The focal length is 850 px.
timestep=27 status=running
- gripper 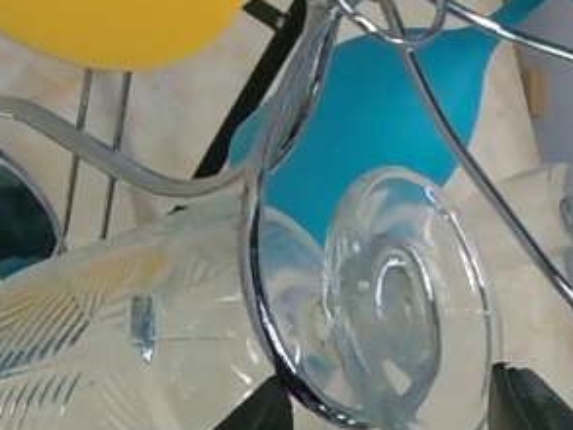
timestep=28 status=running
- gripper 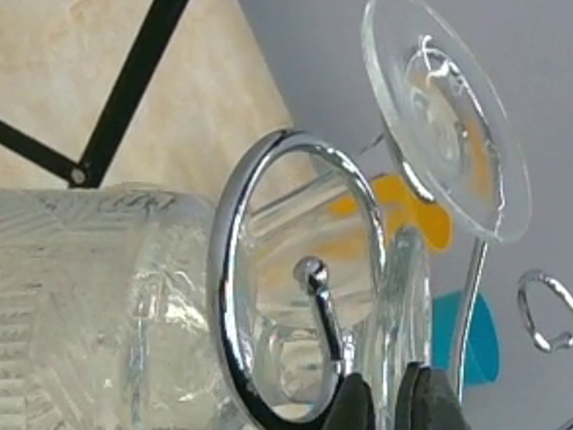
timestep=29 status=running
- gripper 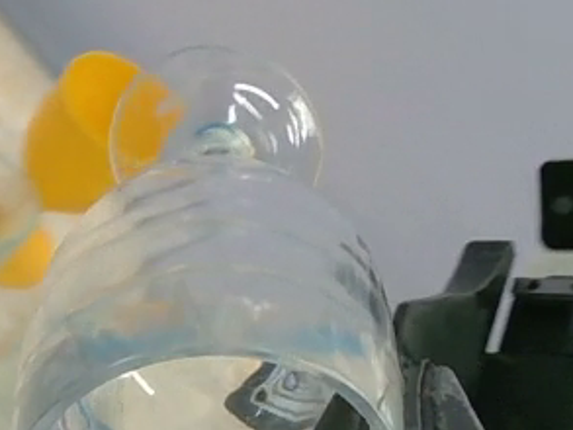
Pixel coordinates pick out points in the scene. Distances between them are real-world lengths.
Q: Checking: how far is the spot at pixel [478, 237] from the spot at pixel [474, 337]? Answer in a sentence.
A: The spot at pixel [478, 237] and the spot at pixel [474, 337] are 45 centimeters apart.
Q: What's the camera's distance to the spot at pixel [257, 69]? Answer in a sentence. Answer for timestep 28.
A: The picture puts the spot at pixel [257, 69] at a depth of 85 centimeters.
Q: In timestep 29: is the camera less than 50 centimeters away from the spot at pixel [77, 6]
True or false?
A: false
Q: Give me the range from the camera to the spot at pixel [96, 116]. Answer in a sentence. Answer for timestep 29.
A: The range from the camera to the spot at pixel [96, 116] is 57 centimeters.
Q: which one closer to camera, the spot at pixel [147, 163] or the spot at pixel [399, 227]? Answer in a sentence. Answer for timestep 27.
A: Looking at the spot at pixel [147, 163] and the spot at pixel [399, 227], what sits nearer the lens is the spot at pixel [399, 227].
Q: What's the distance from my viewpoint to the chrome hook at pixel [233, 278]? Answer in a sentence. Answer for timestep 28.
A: The camera sees the chrome hook at pixel [233, 278] at a depth of 13 centimeters.
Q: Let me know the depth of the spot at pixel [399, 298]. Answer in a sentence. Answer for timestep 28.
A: The spot at pixel [399, 298] has a depth from the camera of 15 centimeters.
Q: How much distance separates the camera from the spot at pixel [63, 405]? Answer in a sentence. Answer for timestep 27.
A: The camera depth at the spot at pixel [63, 405] is 18 centimeters.
